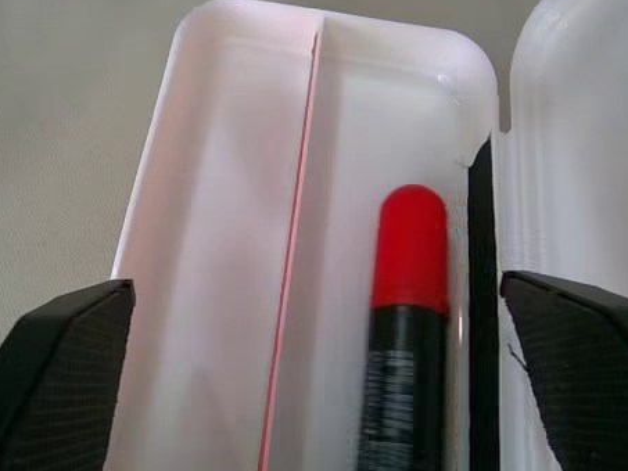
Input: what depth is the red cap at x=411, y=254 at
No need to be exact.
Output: 13 centimetres.
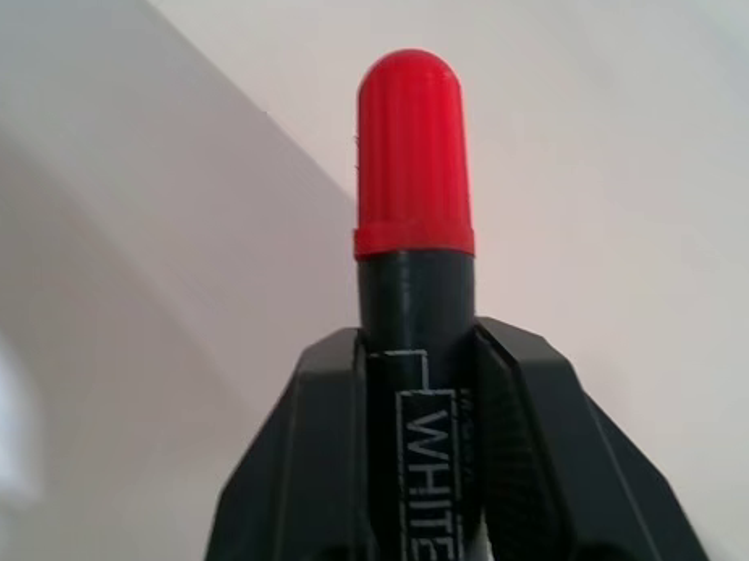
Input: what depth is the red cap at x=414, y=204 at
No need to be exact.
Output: 9 centimetres.
